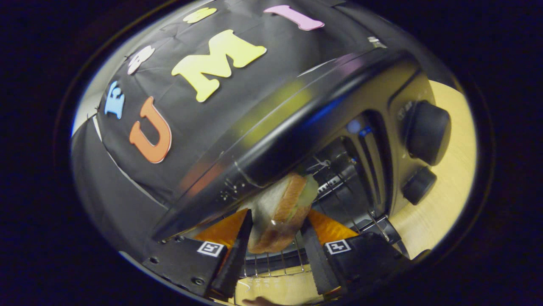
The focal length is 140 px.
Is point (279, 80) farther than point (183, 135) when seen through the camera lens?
No

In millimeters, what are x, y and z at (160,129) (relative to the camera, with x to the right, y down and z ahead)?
(-529, -152, 464)

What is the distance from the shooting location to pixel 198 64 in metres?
0.382

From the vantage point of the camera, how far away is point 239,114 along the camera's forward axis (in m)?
0.465

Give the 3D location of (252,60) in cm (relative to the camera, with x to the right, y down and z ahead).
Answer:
(-8.7, -42.4, 39.3)

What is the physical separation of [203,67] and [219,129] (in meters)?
0.331

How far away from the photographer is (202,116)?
463mm

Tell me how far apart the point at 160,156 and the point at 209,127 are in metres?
0.329

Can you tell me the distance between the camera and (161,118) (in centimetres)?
44.6

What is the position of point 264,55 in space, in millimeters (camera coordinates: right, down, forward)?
(-39, -446, 385)

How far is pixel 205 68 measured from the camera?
15.48 inches

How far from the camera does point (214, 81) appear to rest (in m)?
0.418

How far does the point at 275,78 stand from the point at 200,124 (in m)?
0.344

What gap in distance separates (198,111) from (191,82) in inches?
6.34

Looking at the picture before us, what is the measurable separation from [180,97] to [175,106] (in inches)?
1.97

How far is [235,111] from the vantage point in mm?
461

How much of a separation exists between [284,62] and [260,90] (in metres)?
0.164

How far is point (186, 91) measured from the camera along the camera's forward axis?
1.384 feet

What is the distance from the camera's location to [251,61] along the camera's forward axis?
0.394m
